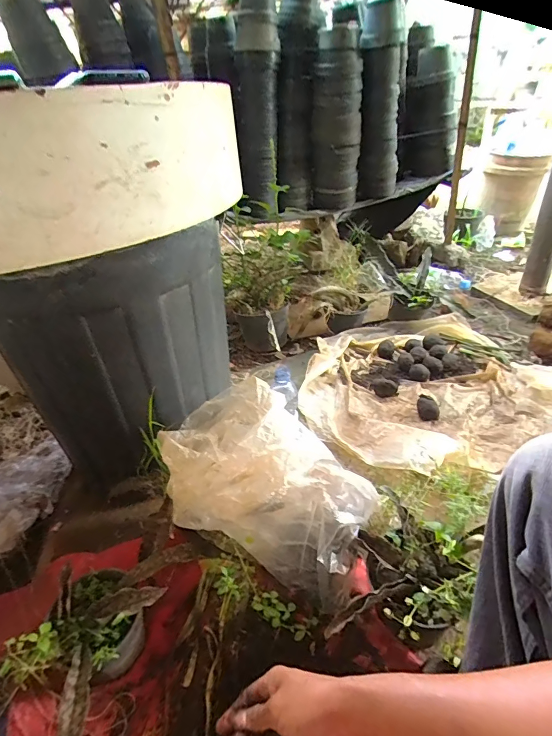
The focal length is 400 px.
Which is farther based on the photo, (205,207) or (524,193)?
(524,193)

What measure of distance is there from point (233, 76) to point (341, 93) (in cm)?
36.1

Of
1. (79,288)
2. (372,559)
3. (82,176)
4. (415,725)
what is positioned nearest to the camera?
(415,725)

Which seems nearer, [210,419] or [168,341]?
[168,341]

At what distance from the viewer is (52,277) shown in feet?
1.74

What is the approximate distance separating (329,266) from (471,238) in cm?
84.2

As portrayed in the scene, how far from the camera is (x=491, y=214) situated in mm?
2027

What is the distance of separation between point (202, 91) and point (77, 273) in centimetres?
28.4

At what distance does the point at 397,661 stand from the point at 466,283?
144.4 cm

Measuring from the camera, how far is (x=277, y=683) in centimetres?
38.4

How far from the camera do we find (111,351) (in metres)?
0.62

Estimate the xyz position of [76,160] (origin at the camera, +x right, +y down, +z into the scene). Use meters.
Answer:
(-0.205, -0.213, 0.409)

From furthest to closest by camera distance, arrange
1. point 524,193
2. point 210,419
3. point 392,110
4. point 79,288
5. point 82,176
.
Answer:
point 524,193
point 392,110
point 210,419
point 79,288
point 82,176

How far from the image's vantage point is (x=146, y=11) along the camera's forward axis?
107.0 cm

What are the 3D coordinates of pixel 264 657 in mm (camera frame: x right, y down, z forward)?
(-18, 440, 606)

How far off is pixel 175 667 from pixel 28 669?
0.20 metres

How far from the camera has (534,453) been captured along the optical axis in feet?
1.19

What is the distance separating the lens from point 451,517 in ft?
1.83

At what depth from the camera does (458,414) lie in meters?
1.02

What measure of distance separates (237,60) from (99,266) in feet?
3.09

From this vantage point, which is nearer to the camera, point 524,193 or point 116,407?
point 116,407

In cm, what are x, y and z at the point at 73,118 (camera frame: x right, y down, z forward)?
(-19.9, -24.5, 39.2)

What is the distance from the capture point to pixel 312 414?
1020mm
